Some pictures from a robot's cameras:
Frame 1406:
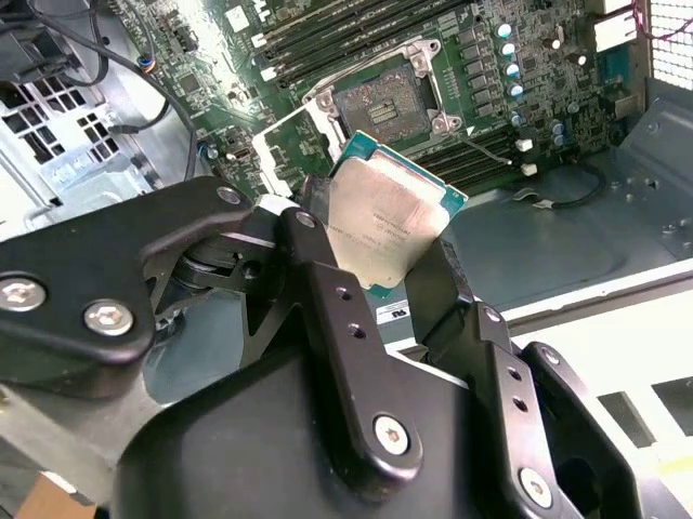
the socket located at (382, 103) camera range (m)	0.31
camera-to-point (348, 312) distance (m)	0.08
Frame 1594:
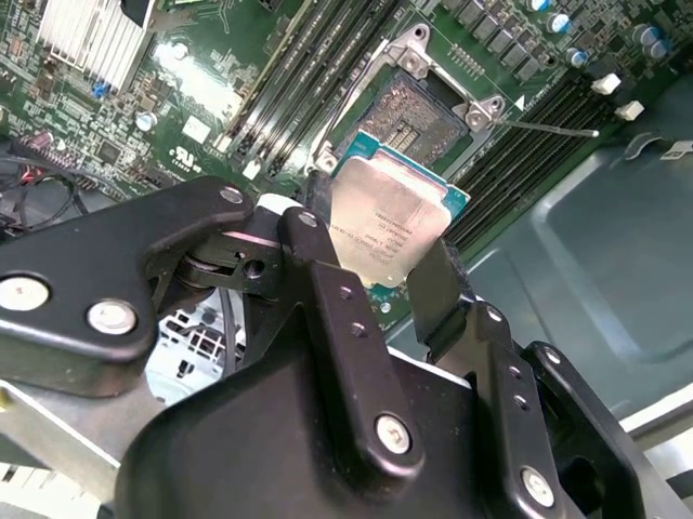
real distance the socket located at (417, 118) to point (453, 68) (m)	0.03
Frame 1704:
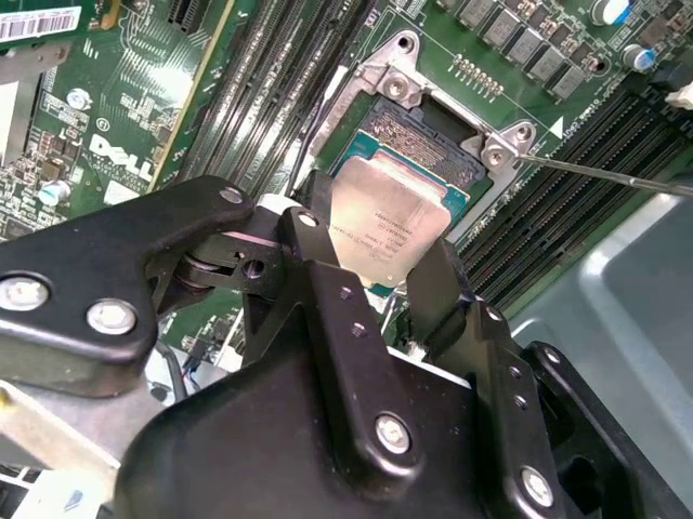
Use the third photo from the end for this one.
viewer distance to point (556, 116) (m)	0.31
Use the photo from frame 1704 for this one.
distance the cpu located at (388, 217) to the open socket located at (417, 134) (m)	0.04
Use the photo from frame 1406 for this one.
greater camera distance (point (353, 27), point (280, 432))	point (353, 27)
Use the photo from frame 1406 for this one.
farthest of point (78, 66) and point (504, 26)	point (78, 66)
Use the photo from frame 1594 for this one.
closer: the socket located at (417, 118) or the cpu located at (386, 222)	cpu
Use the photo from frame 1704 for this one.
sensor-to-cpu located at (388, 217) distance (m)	0.15
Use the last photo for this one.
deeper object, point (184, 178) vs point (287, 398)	point (184, 178)
